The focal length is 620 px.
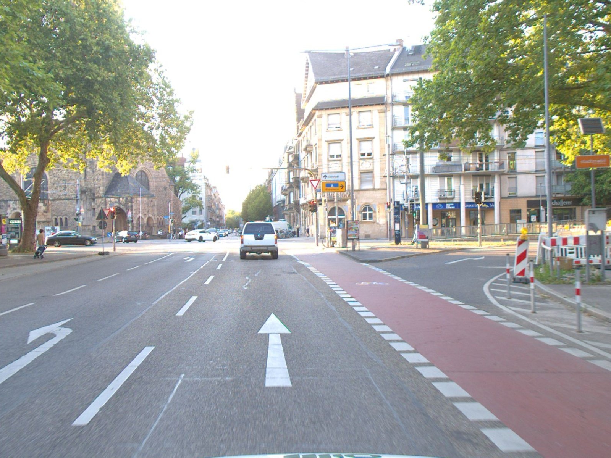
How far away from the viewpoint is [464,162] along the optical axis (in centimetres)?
7199

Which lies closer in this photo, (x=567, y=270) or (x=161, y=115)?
(x=567, y=270)

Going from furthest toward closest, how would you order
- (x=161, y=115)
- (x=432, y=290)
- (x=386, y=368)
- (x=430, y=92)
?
(x=161, y=115)
(x=430, y=92)
(x=432, y=290)
(x=386, y=368)

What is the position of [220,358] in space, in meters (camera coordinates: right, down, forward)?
(-0.98, 1.42, 7.11)

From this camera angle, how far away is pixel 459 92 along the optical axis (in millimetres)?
27140

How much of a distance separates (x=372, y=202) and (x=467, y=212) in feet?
38.3

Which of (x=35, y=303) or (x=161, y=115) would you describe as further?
(x=161, y=115)

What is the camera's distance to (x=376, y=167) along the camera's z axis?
74.1m

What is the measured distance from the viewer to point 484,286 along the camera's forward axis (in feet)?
49.2

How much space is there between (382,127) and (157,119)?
120 ft

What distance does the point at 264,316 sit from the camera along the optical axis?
1017cm

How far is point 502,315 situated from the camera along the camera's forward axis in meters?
10.5

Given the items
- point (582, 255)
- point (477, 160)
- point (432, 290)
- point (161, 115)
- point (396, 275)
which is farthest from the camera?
point (477, 160)

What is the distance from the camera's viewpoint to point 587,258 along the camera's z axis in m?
20.0

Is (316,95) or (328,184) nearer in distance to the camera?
(328,184)

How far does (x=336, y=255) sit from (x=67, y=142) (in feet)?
92.0

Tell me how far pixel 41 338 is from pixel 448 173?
6718cm

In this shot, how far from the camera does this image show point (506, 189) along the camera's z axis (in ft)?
241

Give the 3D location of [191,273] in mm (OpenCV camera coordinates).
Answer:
(-3630, 1358, 19668)

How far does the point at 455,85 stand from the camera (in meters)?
27.3

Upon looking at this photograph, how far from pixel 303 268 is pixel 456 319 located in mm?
11687

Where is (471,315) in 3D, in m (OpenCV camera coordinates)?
(2.75, 1.38, 10.31)

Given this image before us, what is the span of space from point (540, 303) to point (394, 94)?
64.6 meters
